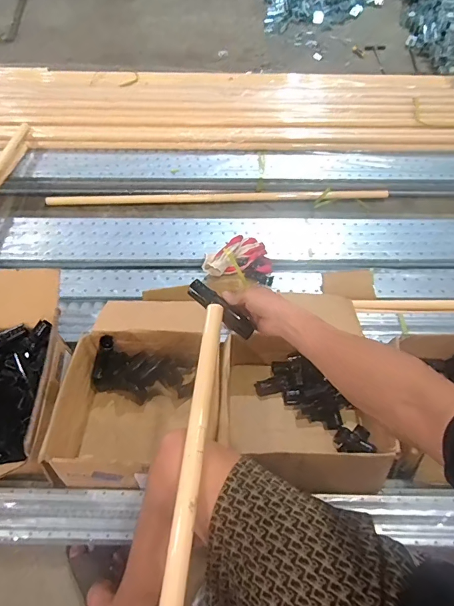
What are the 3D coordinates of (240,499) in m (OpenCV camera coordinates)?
(0.017, 0.249, 0.514)

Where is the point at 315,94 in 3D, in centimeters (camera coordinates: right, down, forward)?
(33.0, -78.1, 151.4)

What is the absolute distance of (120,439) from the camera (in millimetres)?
859

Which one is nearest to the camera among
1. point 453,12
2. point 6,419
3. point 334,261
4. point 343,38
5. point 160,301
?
point 6,419

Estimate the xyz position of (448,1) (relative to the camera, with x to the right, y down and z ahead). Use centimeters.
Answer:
(101.8, -138.5, 186.0)

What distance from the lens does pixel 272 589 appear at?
47.0 centimetres

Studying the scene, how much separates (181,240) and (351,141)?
0.76 metres

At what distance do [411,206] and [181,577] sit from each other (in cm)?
136.1

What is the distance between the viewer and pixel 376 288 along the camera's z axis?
1.13 meters

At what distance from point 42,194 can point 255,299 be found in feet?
3.47

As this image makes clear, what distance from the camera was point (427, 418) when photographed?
408 millimetres

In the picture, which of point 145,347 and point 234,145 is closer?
point 145,347

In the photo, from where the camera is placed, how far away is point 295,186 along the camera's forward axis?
1379 millimetres

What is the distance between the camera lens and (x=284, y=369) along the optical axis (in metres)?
0.97

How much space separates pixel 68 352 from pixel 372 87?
1.57 metres

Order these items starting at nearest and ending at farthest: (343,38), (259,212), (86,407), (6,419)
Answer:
(6,419) < (86,407) < (259,212) < (343,38)

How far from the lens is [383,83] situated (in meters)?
1.69

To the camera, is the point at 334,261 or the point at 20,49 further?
the point at 20,49

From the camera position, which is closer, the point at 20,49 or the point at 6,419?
the point at 6,419

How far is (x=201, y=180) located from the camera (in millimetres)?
1375

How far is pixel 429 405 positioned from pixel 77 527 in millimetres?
675

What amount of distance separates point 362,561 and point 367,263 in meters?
0.87

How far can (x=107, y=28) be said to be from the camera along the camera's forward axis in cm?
196.3
